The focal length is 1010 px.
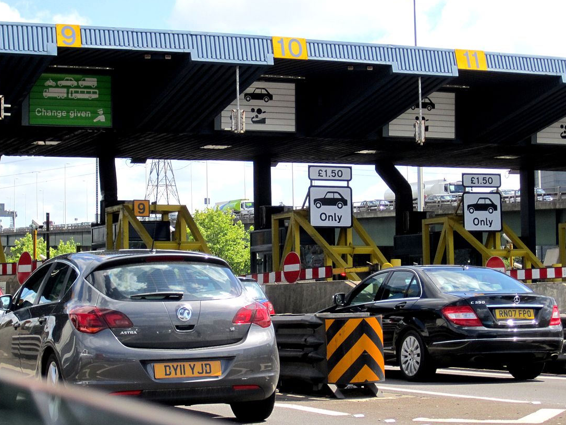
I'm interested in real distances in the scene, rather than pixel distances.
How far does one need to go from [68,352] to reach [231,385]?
1.23 metres

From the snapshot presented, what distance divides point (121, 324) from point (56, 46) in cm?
1665

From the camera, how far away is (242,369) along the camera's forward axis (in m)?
7.61

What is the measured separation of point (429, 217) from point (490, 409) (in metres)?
22.9

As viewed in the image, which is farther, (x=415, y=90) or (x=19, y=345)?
(x=415, y=90)

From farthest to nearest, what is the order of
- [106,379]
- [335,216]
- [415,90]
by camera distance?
[415,90]
[335,216]
[106,379]

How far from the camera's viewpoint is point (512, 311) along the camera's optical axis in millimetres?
11909

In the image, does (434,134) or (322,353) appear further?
(434,134)

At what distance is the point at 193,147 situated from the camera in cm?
3184

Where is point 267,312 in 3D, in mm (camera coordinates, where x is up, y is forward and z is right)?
(-796, 8025, -122)

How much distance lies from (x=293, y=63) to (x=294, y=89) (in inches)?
113

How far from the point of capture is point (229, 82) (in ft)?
83.8

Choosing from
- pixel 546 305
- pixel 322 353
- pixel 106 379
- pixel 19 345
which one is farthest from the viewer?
pixel 546 305

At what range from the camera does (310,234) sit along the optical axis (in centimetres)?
2819

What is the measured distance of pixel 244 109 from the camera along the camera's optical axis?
1101 inches

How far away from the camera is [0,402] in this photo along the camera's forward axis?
29.7 feet

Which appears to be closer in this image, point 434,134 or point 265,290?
point 265,290

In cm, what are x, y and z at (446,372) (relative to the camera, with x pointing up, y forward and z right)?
(-218, 1382, 224)

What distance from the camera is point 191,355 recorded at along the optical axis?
744cm

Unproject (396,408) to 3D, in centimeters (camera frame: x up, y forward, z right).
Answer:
(-182, 937, 106)

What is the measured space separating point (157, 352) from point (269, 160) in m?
26.4

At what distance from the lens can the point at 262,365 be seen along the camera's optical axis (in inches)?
304

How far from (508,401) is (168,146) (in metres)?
22.7
